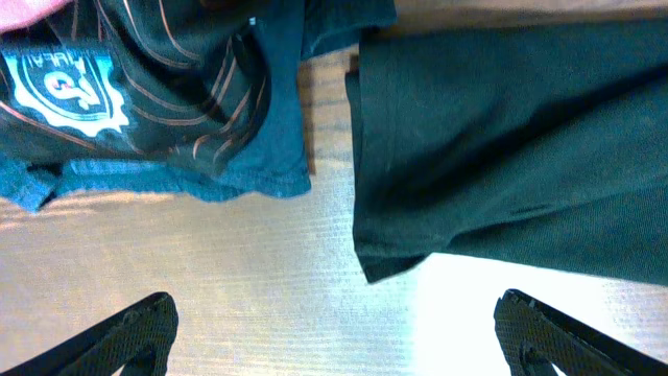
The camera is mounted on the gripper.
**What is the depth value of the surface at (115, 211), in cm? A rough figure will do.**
26 centimetres

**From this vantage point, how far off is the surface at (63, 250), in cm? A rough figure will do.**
29 centimetres

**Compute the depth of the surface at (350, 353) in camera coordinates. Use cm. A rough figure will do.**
26 centimetres

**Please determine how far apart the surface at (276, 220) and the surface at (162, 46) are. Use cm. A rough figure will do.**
13 centimetres

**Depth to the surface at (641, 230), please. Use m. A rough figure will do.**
0.18 metres

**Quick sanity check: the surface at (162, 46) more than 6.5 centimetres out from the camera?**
yes

